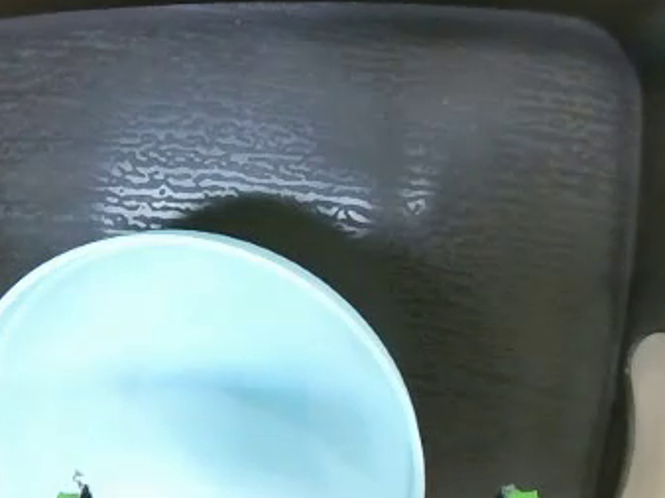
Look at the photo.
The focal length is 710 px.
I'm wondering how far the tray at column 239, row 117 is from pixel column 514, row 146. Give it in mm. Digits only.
74

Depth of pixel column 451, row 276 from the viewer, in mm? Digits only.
192

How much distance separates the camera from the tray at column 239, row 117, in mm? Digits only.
189

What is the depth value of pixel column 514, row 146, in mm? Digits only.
185

